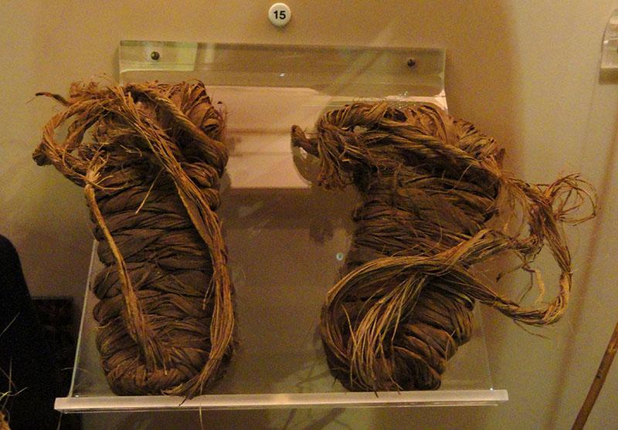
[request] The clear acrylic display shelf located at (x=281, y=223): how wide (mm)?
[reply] 307 millimeters
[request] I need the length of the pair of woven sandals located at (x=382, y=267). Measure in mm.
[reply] 367 millimeters
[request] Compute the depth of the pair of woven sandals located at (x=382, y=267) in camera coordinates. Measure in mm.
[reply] 681 millimeters
